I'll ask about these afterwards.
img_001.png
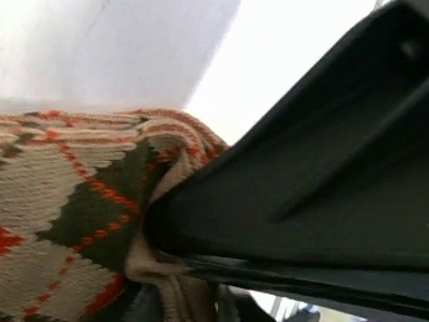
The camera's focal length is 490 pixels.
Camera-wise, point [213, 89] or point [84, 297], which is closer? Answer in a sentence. Of point [213, 89] and point [84, 297], the shallower in depth is point [84, 297].
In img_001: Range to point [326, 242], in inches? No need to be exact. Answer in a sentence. The estimated depth of point [326, 242] from the camera is 4 inches.
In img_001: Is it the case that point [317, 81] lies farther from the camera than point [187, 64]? No.
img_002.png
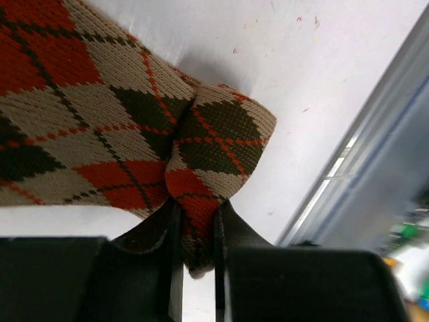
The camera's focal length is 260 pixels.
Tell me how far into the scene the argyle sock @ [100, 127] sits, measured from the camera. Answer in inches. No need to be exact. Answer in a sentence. The argyle sock @ [100, 127] is at a depth of 4 inches.
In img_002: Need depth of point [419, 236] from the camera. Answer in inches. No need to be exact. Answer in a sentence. The photo places point [419, 236] at a depth of 29 inches.
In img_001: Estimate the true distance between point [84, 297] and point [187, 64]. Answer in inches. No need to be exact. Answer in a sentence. Measured in 3D, the distance from point [84, 297] to point [187, 64] is 3 inches.
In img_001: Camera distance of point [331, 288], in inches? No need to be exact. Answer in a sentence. Point [331, 288] is at a depth of 4 inches.
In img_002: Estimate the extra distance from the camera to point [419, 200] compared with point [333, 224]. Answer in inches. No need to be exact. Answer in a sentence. The additional distance from the camera to point [419, 200], beyond point [333, 224], is 9 inches.
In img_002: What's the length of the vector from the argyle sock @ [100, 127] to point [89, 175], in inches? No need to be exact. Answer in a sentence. The distance separating the argyle sock @ [100, 127] and point [89, 175] is roughly 1 inch.
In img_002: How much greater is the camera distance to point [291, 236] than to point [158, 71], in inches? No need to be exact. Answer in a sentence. With point [158, 71] set to zero depth, point [291, 236] sits at 8 inches.
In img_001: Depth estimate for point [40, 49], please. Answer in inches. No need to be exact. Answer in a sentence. The estimated depth of point [40, 49] from the camera is 4 inches.
